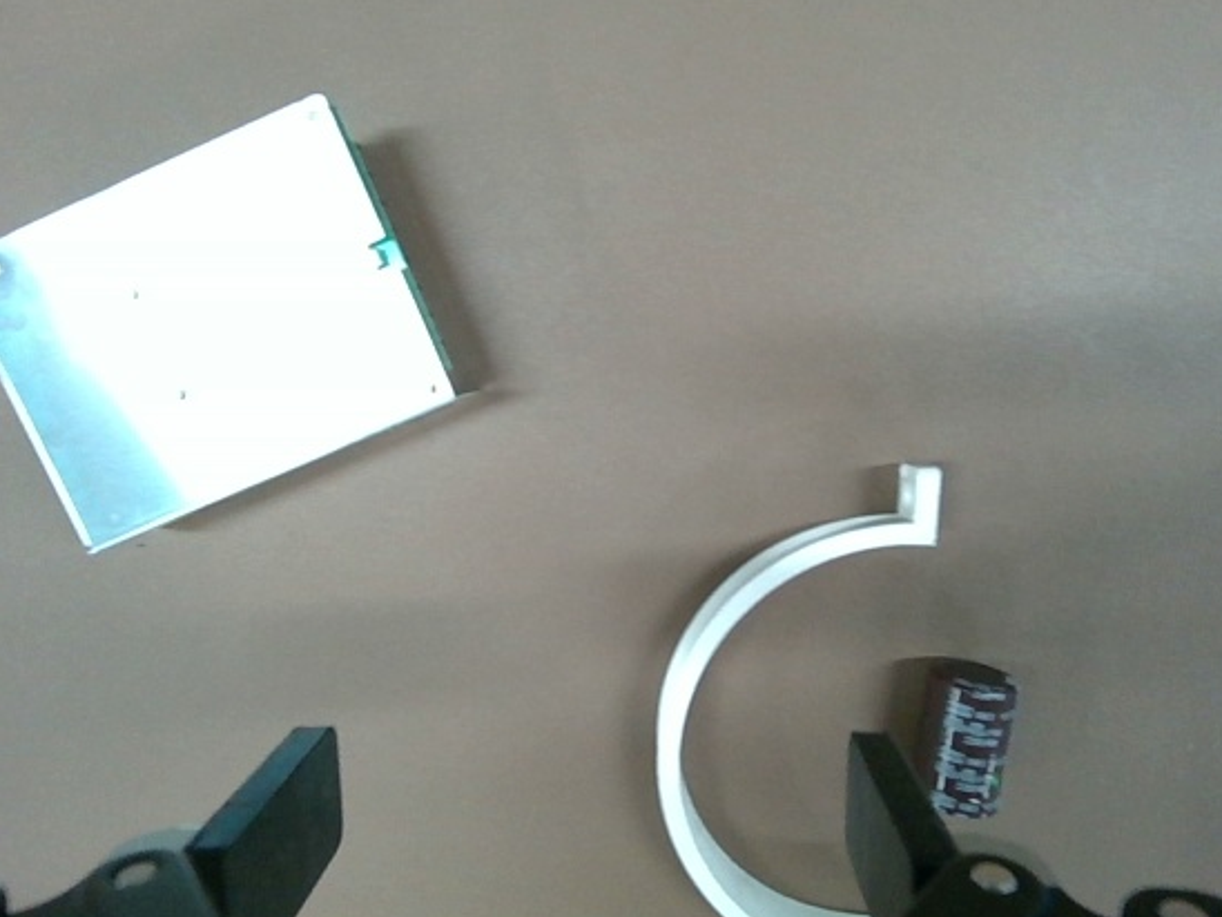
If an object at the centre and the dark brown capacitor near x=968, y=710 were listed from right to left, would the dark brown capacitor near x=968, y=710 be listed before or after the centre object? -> before
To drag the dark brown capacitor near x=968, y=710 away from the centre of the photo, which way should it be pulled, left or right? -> right
